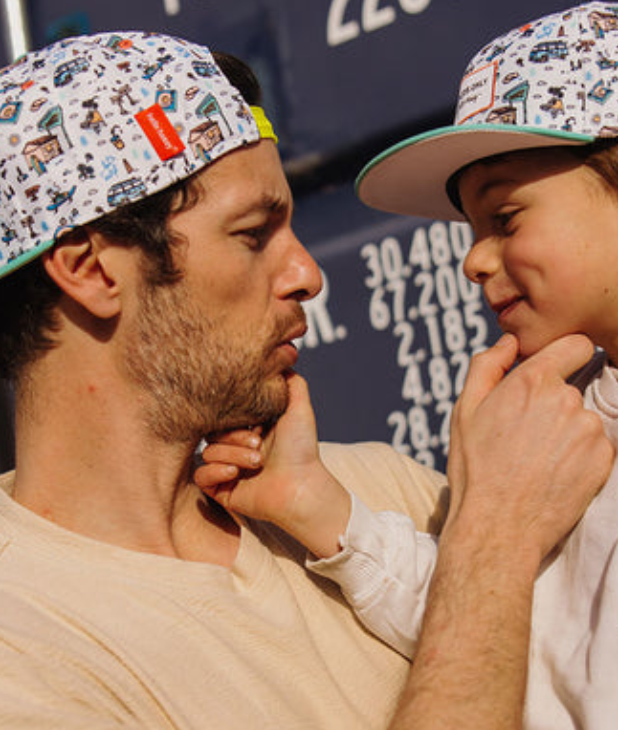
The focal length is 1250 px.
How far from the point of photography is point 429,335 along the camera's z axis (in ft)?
8.09

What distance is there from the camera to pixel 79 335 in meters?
1.84

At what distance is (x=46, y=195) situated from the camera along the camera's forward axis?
5.72 ft

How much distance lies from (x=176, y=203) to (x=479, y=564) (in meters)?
0.66

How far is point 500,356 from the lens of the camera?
1.79 m

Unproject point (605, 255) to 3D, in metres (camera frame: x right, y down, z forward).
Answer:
(0.39, -0.15, 1.65)

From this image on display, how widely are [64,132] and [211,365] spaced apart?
37 cm

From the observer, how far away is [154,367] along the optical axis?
1790mm

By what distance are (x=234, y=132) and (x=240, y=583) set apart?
634 millimetres

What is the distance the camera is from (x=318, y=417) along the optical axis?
8.69 feet

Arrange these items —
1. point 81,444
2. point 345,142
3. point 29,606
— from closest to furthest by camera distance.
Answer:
point 29,606 → point 81,444 → point 345,142

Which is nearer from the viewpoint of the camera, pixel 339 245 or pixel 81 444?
pixel 81 444

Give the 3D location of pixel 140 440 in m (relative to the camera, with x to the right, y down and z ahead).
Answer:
(-0.24, 0.11, 1.82)

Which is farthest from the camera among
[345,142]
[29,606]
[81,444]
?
[345,142]

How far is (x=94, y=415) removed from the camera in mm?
1819

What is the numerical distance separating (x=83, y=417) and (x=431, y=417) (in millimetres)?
867

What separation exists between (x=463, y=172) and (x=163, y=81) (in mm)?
442

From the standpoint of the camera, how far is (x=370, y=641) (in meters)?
1.74

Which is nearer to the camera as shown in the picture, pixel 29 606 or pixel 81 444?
pixel 29 606

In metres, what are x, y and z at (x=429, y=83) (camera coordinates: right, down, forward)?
(0.23, -0.54, 2.44)

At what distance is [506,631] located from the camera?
4.71ft

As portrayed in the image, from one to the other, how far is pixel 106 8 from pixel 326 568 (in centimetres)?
176

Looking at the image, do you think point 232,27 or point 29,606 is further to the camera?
point 232,27
